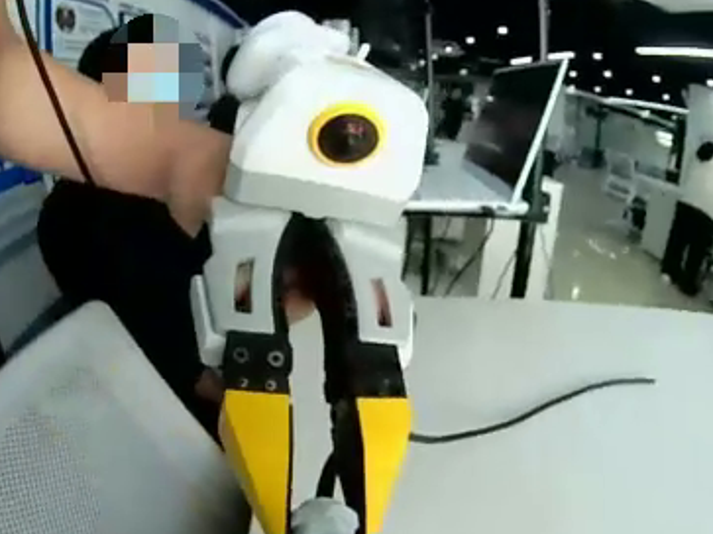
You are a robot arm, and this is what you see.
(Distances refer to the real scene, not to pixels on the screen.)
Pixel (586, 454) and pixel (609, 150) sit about 4.80 meters from each other.
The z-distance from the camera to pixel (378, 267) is 0.18 meters.
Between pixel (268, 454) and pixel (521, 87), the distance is 0.71 meters.
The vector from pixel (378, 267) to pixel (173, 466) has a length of 0.26 meters.
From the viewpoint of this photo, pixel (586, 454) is 0.33 meters away.
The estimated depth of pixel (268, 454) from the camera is 0.12 meters.
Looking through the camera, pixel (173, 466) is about 0.29 meters away.
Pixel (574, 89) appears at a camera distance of 4.33 meters.
